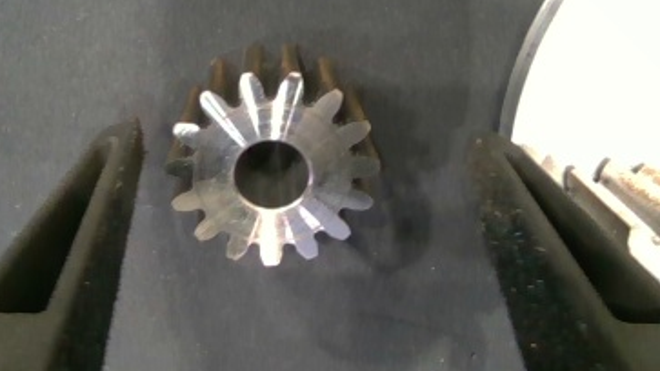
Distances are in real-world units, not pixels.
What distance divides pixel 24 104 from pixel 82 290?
0.068m

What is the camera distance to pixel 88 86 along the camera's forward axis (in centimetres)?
12.7

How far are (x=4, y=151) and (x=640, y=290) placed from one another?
130 mm

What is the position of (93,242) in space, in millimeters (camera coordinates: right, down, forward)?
(-36, 9, 85)

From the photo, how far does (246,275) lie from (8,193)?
6.3 centimetres

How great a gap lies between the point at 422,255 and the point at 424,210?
1.4cm

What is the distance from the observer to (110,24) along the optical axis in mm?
121

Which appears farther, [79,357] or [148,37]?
[148,37]

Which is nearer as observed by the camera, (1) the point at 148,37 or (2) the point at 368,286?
(1) the point at 148,37

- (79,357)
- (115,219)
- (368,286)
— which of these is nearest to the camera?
(79,357)

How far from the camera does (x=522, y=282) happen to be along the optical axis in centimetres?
10.3

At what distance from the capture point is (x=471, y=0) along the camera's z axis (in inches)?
5.06

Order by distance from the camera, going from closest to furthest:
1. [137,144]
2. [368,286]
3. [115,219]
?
[115,219], [137,144], [368,286]

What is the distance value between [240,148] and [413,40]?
0.156ft

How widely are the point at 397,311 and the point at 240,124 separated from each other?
0.266 ft

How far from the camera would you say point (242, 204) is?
11.6 cm

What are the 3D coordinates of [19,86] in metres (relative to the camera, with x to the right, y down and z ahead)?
(-0.070, -0.022, 0.125)

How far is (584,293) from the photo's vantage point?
88 millimetres

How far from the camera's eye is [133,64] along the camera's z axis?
0.412ft

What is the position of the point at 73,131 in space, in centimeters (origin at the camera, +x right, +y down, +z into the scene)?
(-6.0, -1.2, 13.1)

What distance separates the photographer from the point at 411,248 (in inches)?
6.14

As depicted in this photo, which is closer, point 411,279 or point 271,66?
point 271,66

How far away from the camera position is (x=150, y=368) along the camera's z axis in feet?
0.544
